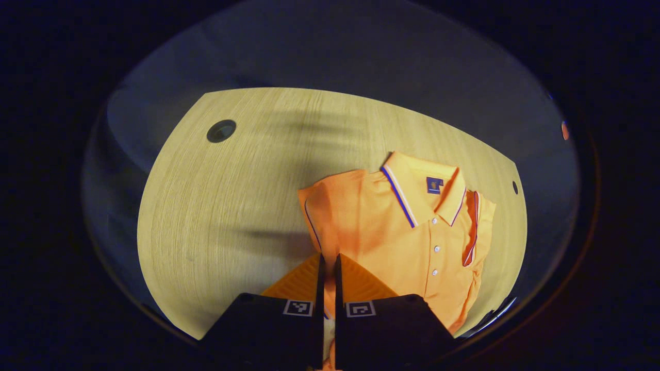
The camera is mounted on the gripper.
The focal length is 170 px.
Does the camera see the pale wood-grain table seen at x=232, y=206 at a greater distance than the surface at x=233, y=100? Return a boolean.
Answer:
false
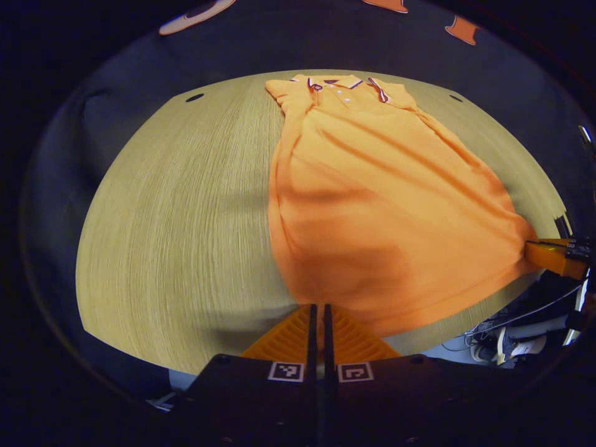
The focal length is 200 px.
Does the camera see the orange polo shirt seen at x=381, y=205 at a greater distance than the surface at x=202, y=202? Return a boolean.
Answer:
false
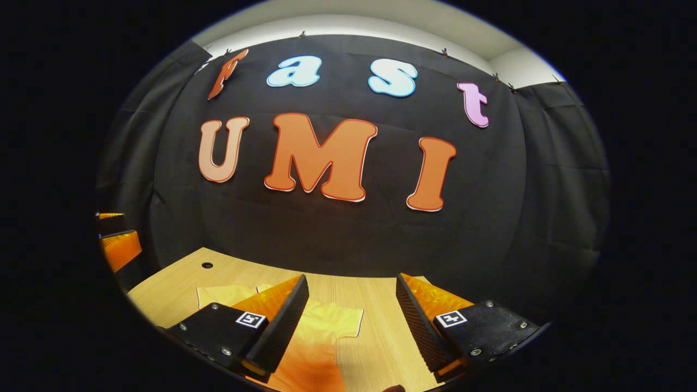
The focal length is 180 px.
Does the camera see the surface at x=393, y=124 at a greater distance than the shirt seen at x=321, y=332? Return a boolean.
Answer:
true
